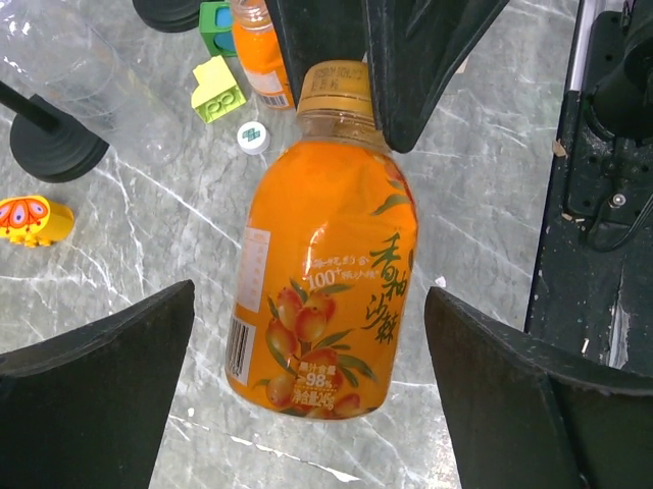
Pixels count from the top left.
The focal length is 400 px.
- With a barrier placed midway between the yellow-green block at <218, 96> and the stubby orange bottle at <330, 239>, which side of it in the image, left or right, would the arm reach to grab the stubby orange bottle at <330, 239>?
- right
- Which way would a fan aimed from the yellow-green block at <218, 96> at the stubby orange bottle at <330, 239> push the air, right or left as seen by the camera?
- right
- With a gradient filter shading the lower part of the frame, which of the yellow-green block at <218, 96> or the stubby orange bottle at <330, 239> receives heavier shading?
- the stubby orange bottle
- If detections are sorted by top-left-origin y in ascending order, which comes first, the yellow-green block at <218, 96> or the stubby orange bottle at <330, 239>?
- the yellow-green block
